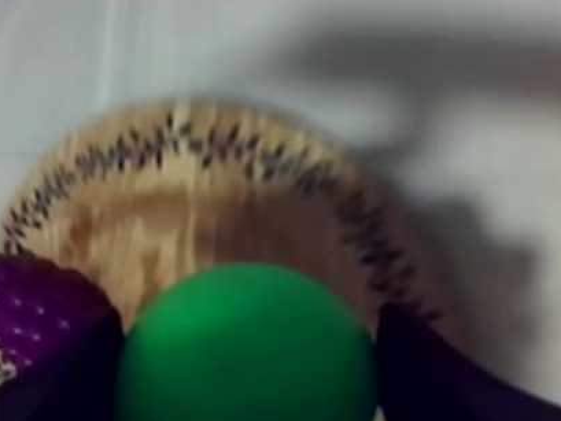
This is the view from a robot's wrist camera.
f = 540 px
- closest to cam between the point at (494, 177) and the point at (176, 205)?
- the point at (494, 177)
- How far is the point at (242, 39) from me, looking through this camera?
- 26.5 centimeters
- Give me the depth of the point at (535, 384).
- 23.2 centimeters
